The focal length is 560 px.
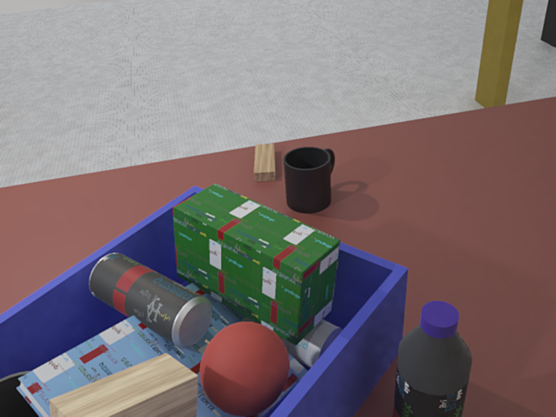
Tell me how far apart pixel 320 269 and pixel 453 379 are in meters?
0.150

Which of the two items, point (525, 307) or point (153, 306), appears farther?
point (525, 307)

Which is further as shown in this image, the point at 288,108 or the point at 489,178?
the point at 288,108

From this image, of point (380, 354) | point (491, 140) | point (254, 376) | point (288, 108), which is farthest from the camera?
point (288, 108)

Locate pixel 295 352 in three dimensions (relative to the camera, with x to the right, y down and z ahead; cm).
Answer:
(1.9, 15.4, 59.8)

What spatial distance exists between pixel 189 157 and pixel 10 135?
1982mm

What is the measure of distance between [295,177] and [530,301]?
0.356 m

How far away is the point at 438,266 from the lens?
0.742 m

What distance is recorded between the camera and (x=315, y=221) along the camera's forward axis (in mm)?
844

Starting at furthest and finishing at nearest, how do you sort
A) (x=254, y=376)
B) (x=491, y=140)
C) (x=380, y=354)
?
(x=491, y=140) > (x=380, y=354) > (x=254, y=376)

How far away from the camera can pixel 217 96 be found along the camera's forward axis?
9.415ft

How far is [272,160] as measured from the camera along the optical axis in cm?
96.7

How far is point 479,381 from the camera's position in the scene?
1.938ft

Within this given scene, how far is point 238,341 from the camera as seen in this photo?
0.477 m

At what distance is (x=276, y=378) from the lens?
1.563ft

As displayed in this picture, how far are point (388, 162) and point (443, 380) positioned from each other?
1.826 ft

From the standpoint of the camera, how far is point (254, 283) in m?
0.550

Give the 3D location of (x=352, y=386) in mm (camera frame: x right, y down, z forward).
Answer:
(71, 169, 535)

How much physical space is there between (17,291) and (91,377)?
1.101 ft

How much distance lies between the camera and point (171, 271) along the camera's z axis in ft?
2.362

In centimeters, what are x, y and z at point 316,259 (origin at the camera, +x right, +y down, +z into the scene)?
(3.6, 4.7, 51.8)

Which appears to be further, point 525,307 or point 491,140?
point 491,140

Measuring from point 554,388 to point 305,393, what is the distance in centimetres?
29.4
